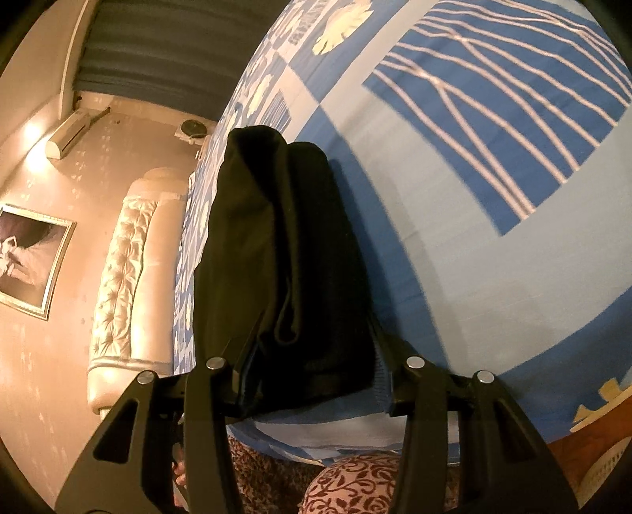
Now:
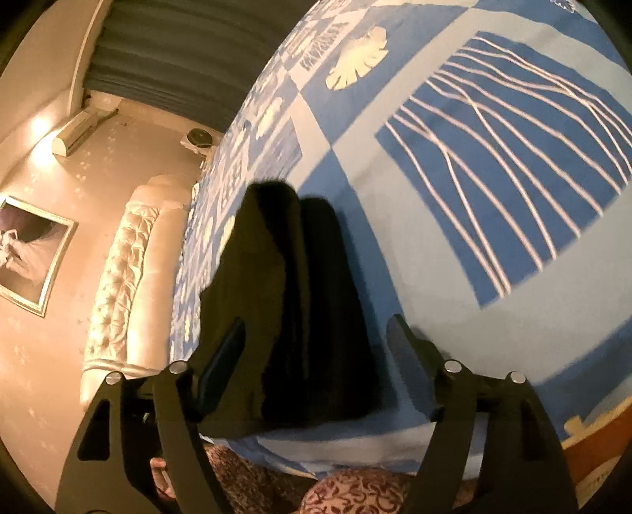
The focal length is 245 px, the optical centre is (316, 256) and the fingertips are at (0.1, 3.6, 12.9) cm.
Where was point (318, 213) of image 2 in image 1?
[306, 154]
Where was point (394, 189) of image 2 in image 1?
[387, 128]
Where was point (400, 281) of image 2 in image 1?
[403, 220]
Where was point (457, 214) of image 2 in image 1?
[458, 139]
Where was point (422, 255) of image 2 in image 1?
[425, 188]
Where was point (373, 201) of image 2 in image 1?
[367, 145]
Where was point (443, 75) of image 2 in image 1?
[428, 20]
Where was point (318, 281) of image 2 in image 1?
[308, 230]
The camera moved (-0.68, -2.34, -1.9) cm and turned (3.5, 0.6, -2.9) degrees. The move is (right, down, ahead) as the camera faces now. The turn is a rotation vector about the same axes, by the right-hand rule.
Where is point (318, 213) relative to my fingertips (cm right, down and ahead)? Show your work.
In image 1: (306, 154)
Lens distortion: too large to triangulate
Depth by eye ≈ 18.7 cm
Right of the camera = (x − centre x) × depth / focal length = (318 − 316) × 18.7 / 245 = 0.2 cm
Down from the camera = (y − centre y) × depth / focal length = (213 − 256) × 18.7 / 245 = -3.3 cm
Offset = (right, down, depth) − fingertips = (0.2, -3.3, 18.7) − (0.1, 3.6, 12.9) = (0.1, -6.9, 5.8) cm
Would the fingertips close on that exact spot? no
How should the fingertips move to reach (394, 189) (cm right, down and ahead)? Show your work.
In image 1: (387, 128)
Lens distortion: too large to triangulate
Depth by eye ≈ 15.4 cm
Right of the camera ≈ 5.2 cm
Down from the camera ≈ -4.5 cm
Offset = (right, down, depth) − fingertips = (5.2, -4.5, 15.4) − (0.1, 3.6, 12.9) = (5.1, -8.1, 2.5) cm
Would the fingertips close on that exact spot? no
